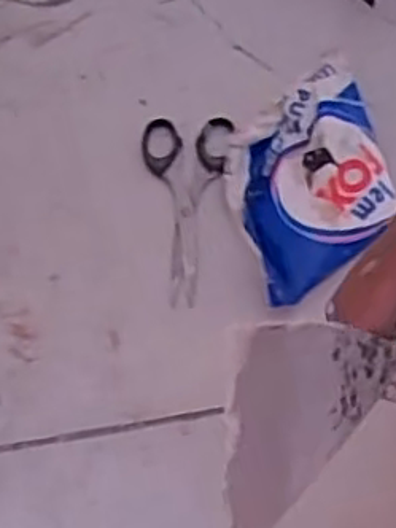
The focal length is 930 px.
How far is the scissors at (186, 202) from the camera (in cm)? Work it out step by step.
Edges: (215, 118), (171, 307)
Actual span across the view ≈ 13.1 cm
Apparent span = sqrt((215 - 171)^2 + (307 - 118)^2) = 194 px
Distance = focal length * actual span / apparent span = 930 * 13.1 / 194 = 62.8 cm
